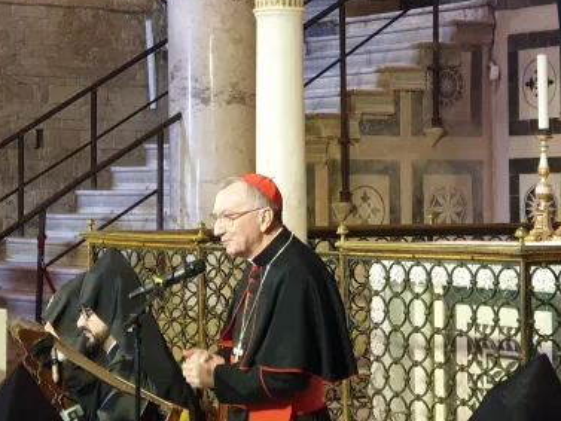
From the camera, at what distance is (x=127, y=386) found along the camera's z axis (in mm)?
8179

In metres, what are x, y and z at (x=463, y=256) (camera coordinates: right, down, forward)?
(0.71, 0.18, 9.93)

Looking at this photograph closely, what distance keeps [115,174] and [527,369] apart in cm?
1723

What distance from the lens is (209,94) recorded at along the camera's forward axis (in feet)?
53.0

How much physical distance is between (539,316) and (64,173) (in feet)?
37.7

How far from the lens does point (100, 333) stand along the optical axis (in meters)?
9.32

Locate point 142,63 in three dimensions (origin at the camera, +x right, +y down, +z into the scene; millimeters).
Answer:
(-1270, -1352, 23447)

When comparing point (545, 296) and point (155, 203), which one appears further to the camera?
point (155, 203)

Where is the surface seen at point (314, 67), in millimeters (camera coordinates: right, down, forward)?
(275, -1146, 20516)

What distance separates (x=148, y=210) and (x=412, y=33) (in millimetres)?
2524

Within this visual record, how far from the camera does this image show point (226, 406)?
8.74m

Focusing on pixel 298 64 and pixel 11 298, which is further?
pixel 11 298

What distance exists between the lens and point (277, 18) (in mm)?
14025

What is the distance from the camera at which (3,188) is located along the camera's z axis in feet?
71.5

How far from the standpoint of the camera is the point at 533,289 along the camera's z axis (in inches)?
405

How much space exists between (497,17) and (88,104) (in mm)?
5024

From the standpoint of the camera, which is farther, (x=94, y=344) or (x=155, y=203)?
(x=155, y=203)

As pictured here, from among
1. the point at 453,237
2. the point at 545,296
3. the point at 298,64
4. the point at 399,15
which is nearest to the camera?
the point at 545,296

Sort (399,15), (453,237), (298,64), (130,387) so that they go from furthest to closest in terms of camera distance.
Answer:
(399,15)
(453,237)
(298,64)
(130,387)

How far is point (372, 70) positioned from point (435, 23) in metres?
0.60

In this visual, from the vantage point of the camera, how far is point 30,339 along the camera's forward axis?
8.60 metres

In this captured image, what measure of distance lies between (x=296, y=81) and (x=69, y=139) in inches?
340

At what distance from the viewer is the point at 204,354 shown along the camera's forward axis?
7.51 meters
